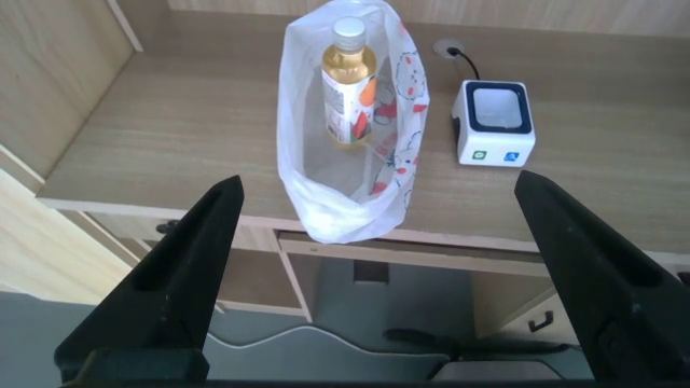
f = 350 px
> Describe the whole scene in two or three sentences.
An open white plastic bag with a bottle of yellowish drink inside stands on a light wooden counter. To its right is a small white cube-shaped device with a dark-framed top and a black cable. Two black gripper fingers reach in from the lower left and right, and drawers and a grey floor are visible below the counter.
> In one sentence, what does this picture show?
A robot gripper faces a wooden counter that holds an open plastic bag with a drink bottle in it and a small white payment-style scanner.
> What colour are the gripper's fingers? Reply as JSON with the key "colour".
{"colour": "black"}
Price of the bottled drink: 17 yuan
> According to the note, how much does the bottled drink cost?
17 yuan
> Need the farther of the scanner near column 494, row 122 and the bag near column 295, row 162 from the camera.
the scanner
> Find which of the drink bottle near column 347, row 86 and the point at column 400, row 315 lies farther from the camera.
the point at column 400, row 315
